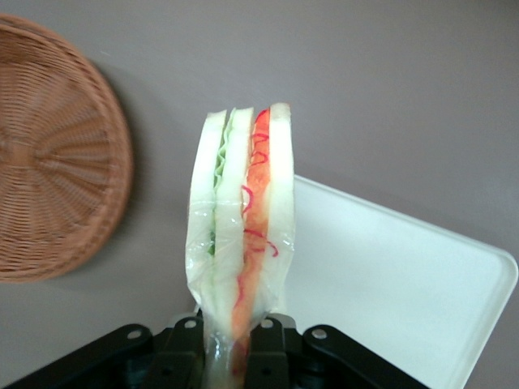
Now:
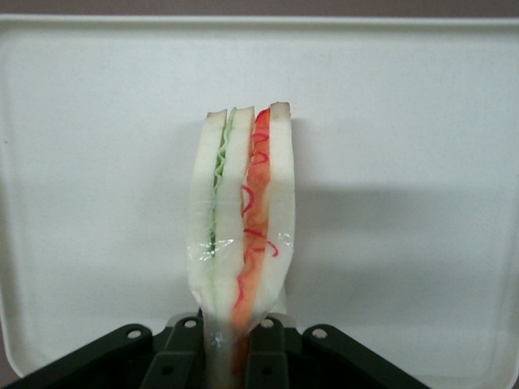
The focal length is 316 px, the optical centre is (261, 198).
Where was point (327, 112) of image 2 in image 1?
[405, 255]
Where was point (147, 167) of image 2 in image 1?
[307, 251]
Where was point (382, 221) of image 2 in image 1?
[412, 314]
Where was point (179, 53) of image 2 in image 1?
[346, 204]
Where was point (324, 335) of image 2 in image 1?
on the gripper
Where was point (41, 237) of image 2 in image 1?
hidden
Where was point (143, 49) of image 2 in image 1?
[329, 197]
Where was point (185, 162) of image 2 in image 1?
[327, 255]
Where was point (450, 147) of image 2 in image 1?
[455, 290]
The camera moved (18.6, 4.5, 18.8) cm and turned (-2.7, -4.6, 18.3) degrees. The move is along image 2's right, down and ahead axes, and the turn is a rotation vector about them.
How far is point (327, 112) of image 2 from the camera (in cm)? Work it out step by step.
Same point in image 1: (405, 255)
Lens distortion: small
With the camera's turn undone = (405, 255) rotated by (2.7, 4.6, -18.3) degrees = (445, 188)
Shift in x = 445 − 327 = 118 px
Pixels from centre = 445 − 261 = 184 px
Depth = (focal length × move right − pixels from centre × move ahead) ÷ shift = (316 × 18.6 − 184 × 18.8) ÷ 118 = (5877.6 − 3459.2) ÷ 118 = 2418.4 ÷ 118 = 20.5 cm
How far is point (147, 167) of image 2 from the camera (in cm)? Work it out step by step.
Same point in image 1: (307, 251)
Lens distortion: small
With the camera's turn undone = (307, 251) rotated by (2.7, 4.6, -18.3) degrees = (345, 215)
Shift in x = 345 − 147 = 198 px
Pixels from centre = 345 − 261 = 84 px
Depth = (focal length × move right − pixels from centre × move ahead) ÷ shift = (316 × 18.6 − 84 × 18.8) ÷ 198 = (5877.6 − 1579.2) ÷ 198 = 4298.4 ÷ 198 = 21.7 cm
